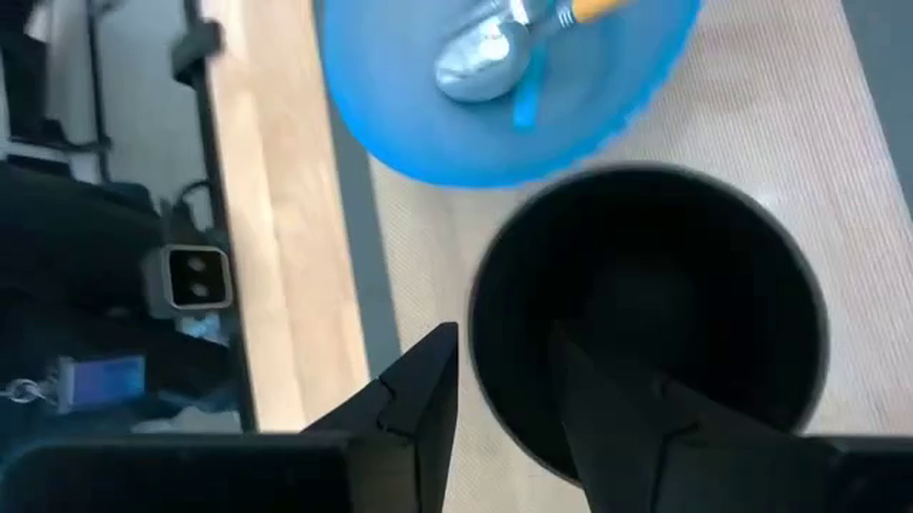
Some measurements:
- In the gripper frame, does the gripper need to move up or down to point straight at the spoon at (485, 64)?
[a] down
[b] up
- b
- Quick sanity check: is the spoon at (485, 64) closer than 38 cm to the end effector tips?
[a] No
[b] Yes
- b
